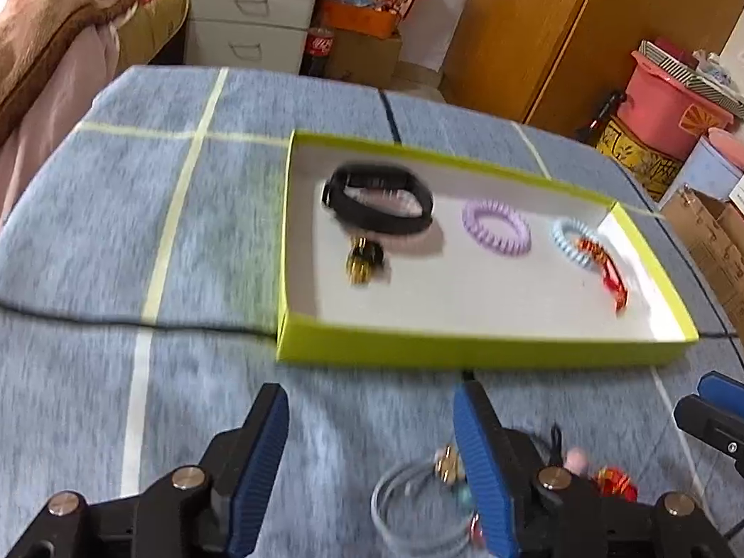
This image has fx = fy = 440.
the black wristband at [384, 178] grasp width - 6.7cm
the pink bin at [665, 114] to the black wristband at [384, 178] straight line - 101.5cm
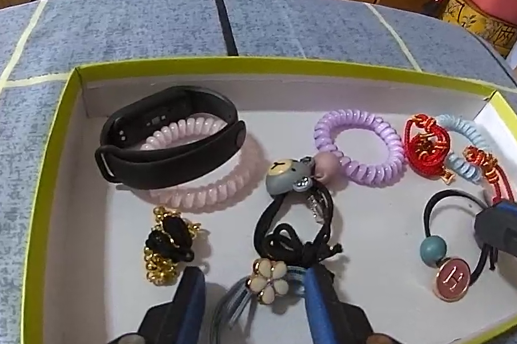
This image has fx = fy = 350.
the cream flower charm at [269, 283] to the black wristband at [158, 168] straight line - 6.0cm
